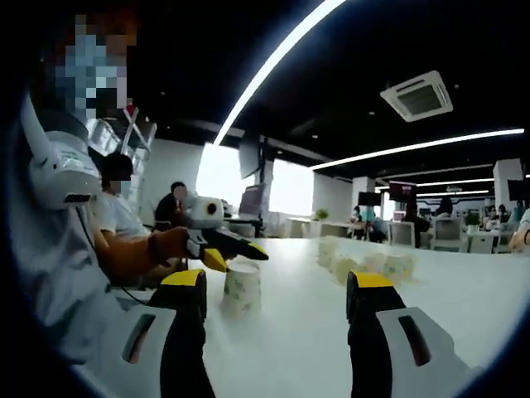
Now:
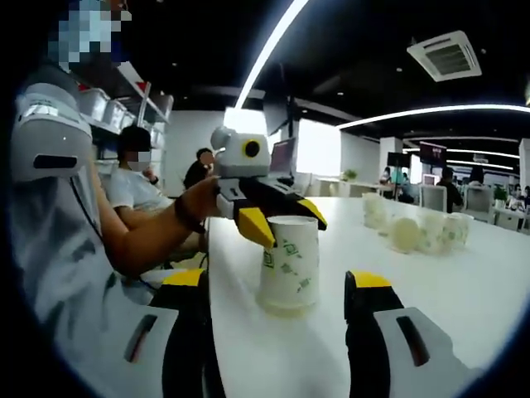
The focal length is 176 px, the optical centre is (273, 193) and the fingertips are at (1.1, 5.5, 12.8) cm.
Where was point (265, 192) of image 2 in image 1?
[222, 239]
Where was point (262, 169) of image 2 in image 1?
[218, 223]
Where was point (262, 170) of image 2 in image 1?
[218, 224]
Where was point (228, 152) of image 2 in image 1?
[194, 209]
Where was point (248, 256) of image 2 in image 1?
[213, 283]
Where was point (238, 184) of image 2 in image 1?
[201, 233]
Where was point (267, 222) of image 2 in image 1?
[224, 263]
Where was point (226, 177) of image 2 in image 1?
[193, 228]
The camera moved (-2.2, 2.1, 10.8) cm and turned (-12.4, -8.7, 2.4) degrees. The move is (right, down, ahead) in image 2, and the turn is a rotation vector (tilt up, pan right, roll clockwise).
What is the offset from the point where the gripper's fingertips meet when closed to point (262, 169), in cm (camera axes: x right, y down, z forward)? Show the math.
Match in image 1: (218, 223)
Lens distortion: small
With the camera's turn undone = (218, 223) rotated by (12.4, 8.7, -2.4) degrees = (247, 186)
Disparity in y = 186 - 169 = 17 px
Pixels from centre = 186 - 193 = -7 px
Depth = (focal length * move down - pixels from centre * move ahead) / disparity = (176 * 2.1 - (-7) * 10.8) / 17 = (369.6 - (-75.6)) / 17 = 445.2 / 17 = 26.2 cm
Right of the camera = (x - centre x) * depth / focal length = (262 - 273) * 26.2 / 176 = -1.6 cm
Down from the camera = (y - centre y) * depth / focal length = (169 - 193) * 26.2 / 176 = -3.6 cm
Offset = (right, down, depth) - fingertips = (-1.6, -3.6, 26.2) - (1.1, 5.5, 12.8) = (-2.7, -9.1, 13.4) cm
Between the fingers? no
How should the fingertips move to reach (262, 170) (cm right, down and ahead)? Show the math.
Match in image 1: (218, 224)
Lens distortion: too large to triangulate
Depth by eye ≈ 25.4 cm
Right of the camera = (x - centre x) * depth / focal length = (262 - 273) * 25.4 / 176 = -1.6 cm
Down from the camera = (y - centre y) * depth / focal length = (170 - 193) * 25.4 / 176 = -3.3 cm
Offset = (right, down, depth) - fingertips = (-1.6, -3.3, 25.4) - (1.1, 5.5, 12.8) = (-2.7, -8.8, 12.6) cm
Between the fingers? no
